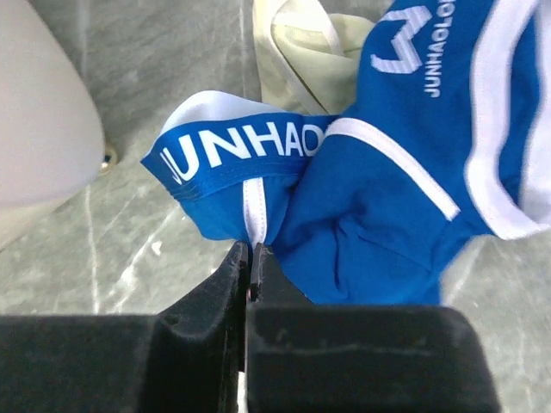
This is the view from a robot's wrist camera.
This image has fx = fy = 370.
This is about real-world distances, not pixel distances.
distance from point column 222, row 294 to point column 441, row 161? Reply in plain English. Roughly 5.5 inches in a straight line.
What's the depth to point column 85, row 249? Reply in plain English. Approximately 10.8 inches.
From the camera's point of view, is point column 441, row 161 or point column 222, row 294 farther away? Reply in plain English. Point column 441, row 161 lies farther out.
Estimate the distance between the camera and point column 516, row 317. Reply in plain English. Around 10.0 inches.
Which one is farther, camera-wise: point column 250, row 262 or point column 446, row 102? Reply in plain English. Point column 446, row 102, I'd say.
